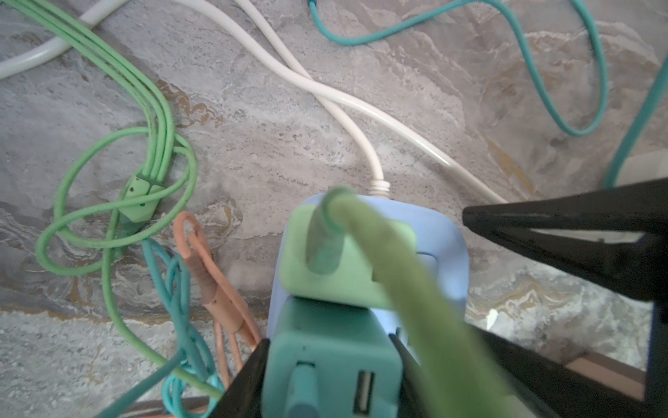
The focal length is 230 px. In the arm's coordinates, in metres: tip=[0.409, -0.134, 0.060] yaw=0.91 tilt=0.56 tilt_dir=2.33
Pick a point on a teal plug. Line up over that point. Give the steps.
Teal plug: pixel (326, 364)
Spot straight below the gripper: (325, 349)
Error right in the image ≈ -0.003 m
Error up in the image ≈ 0.008 m (measured parallel to the ground, though from here the point appears below the landing spot)
Image right, in the arm's axes = (cos(yaw), sin(yaw)) = (cos(0.91), sin(0.91)) = (0.614, 0.790)
Image up, in the arm's axes = (-sin(yaw), cos(yaw)) = (-0.790, 0.614)
Move = error right × image right + error up × image up = -0.003 × (0.614, 0.790) + 0.008 × (-0.790, 0.614) = (-0.008, 0.003) m
New position = tip + move = (0.409, -0.134) + (-0.008, 0.003) = (0.401, -0.131) m
Distance to move = √((-0.008)² + 0.003²) = 0.009 m
Already lined up (within 0.02 m)? 0.009 < 0.02, so yes
